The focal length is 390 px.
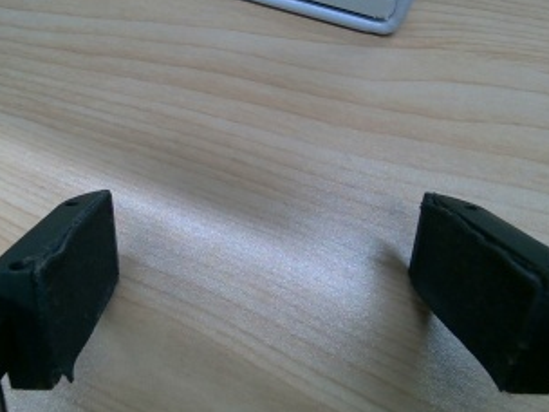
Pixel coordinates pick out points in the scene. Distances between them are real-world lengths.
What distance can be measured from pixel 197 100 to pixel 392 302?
0.084 metres

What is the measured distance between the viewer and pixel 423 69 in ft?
0.464

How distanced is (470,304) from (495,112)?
0.276ft

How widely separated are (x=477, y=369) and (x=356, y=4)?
11.8cm

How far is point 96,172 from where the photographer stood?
11.1 cm

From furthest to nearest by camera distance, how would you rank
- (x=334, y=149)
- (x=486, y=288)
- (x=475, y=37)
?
(x=475, y=37) > (x=334, y=149) > (x=486, y=288)

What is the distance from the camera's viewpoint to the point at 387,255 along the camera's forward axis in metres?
0.108

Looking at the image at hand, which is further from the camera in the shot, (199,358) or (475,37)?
(475,37)

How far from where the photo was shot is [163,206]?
10.8 cm

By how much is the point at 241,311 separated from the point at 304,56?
0.091 metres

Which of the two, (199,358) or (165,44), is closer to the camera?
(199,358)

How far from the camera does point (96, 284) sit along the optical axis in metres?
0.076

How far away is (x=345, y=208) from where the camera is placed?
0.373 feet

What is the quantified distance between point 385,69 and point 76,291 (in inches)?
4.77

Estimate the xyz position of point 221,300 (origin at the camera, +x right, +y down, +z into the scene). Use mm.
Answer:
(-14, 24, 98)

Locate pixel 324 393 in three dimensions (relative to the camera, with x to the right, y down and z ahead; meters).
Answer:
(0.011, 0.043, 0.091)

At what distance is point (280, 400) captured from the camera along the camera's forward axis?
89 millimetres

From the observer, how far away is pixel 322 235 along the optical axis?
109 millimetres

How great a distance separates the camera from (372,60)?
0.465 ft

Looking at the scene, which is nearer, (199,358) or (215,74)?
(199,358)

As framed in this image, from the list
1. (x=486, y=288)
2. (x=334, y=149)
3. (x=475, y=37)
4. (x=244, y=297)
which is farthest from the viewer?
(x=475, y=37)

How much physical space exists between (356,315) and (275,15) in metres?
0.112

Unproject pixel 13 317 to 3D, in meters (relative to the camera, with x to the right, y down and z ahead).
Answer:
(-0.040, 0.017, 0.057)
